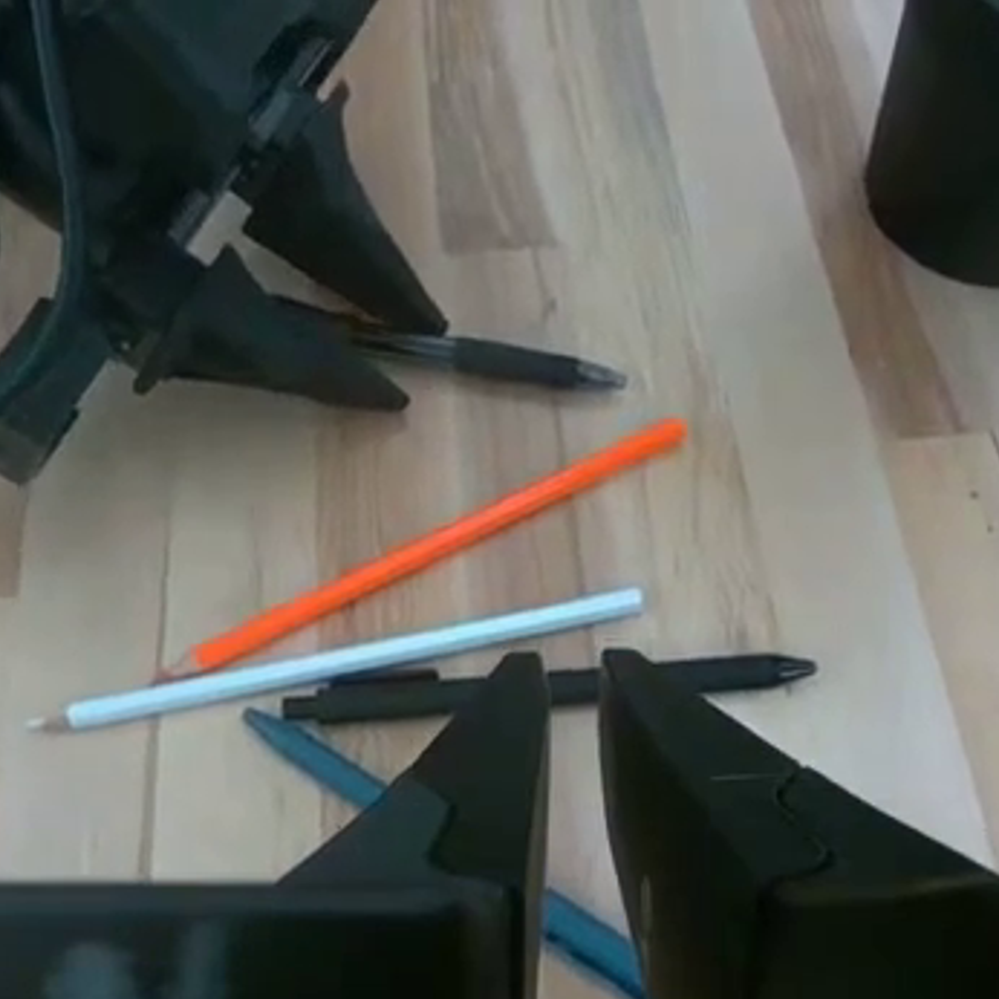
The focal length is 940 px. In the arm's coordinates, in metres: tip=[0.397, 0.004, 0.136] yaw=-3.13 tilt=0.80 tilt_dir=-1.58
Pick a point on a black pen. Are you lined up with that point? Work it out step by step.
Black pen: at (368, 700)
Where the gripper would land if it went straight down: (510, 837)
Gap right in the picture ~ -0.039 m
Gap up in the picture ~ 0.034 m
Picture right, in the arm's axes = (cos(yaw), sin(yaw)) = (cos(-3.13), sin(-3.13)) = (-1.000, -0.012)
Picture up, in the arm's axes = (-sin(yaw), cos(yaw)) = (0.012, -1.000)
Move = gap right * picture right + gap up * picture up = -0.039 * (-1.000, -0.012) + 0.034 * (0.012, -1.000) = (0.039, -0.034) m
Goal = tip + move = (0.397, 0.004) + (0.039, -0.034) = (0.436, -0.030) m
Length of the move = sqrt(0.039**2 + (-0.034)**2) = 0.052 m
Lined up (within 0.02 m)? 0.052 >= 0.02, so no
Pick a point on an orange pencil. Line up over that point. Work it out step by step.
Orange pencil: at (662, 434)
Where the gripper would land if it went straight down: (510, 837)
Gap right in the picture ~ 0.048 m
Gap up in the picture ~ 0.119 m
Picture right, in the arm's axes = (cos(yaw), sin(yaw)) = (cos(-3.13), sin(-3.13)) = (-1.000, -0.012)
Picture up, in the arm's axes = (-sin(yaw), cos(yaw)) = (0.012, -1.000)
Move = gap right * picture right + gap up * picture up = 0.048 * (-1.000, -0.012) + 0.119 * (0.012, -1.000) = (-0.047, -0.120) m
Goal = tip + move = (0.397, 0.004) + (-0.047, -0.120) = (0.350, -0.116) m
Length of the move = sqrt((-0.047)**2 + (-0.120)**2) = 0.129 m
Lined up before moving (within 0.02 m)? 0.129 >= 0.02, so no
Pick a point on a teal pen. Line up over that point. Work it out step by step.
Teal pen: at (578, 934)
Where the gripper would land if it went straight down: (510, 837)
Gap right in the picture ~ 0.017 m
Gap up in the picture ~ -0.023 m
Picture right, in the arm's axes = (cos(yaw), sin(yaw)) = (cos(-3.13), sin(-3.13)) = (-1.000, -0.012)
Picture up, in the arm's axes = (-sin(yaw), cos(yaw)) = (0.012, -1.000)
Move = gap right * picture right + gap up * picture up = 0.017 * (-1.000, -0.012) + (-0.023) * (0.012, -1.000) = (-0.017, 0.023) m
Goal = tip + move = (0.397, 0.004) + (-0.017, 0.023) = (0.380, 0.027) m
Length of the move = sqrt((-0.017)**2 + 0.023**2) = 0.029 m
Lined up before moving (within 0.02 m)? 0.029 >= 0.02, so no
